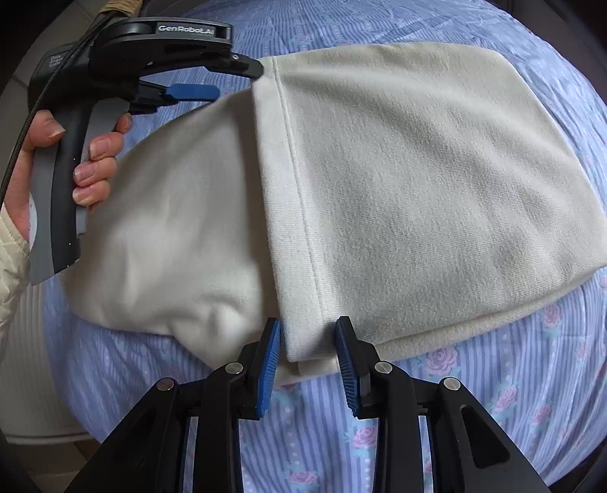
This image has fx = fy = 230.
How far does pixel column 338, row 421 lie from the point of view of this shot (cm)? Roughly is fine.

13 cm

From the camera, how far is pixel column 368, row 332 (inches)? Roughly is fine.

5 in

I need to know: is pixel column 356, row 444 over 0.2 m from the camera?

Nope

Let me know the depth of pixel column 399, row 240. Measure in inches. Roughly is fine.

5 in

